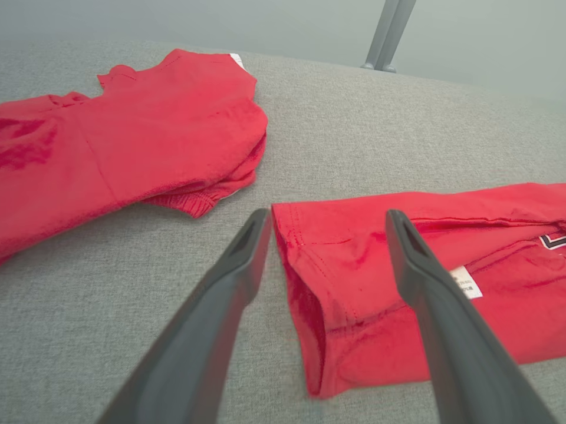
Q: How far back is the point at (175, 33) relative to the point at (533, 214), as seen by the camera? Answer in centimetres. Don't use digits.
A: Forty-one centimetres
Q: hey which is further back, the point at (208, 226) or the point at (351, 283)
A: The point at (208, 226)
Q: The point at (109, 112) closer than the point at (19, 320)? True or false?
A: False
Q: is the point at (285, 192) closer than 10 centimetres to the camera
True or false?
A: False
